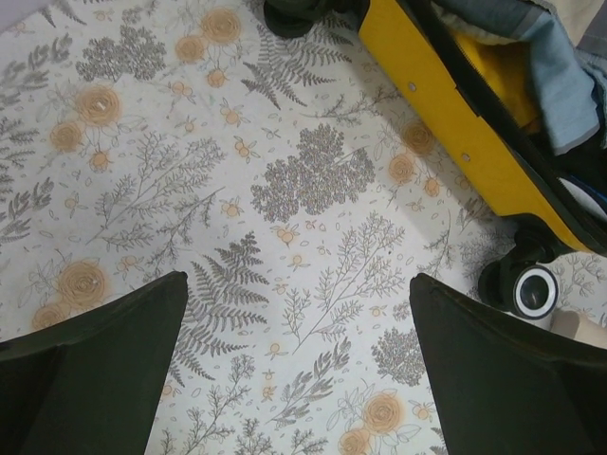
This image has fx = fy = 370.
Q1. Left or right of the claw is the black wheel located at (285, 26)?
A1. Left, no doubt.

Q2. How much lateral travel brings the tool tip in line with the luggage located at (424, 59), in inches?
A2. It's 4.2 inches right.

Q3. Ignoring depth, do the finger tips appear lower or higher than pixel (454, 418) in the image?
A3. The finger tips are higher in the image.

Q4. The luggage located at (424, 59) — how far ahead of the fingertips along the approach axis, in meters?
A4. 0.233 meters.

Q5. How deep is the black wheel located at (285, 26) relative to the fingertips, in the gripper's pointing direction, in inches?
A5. About 12.5 inches, forward only.

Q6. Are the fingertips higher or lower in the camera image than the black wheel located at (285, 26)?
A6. In the camera image, the fingertips appear lower than the black wheel located at (285, 26).

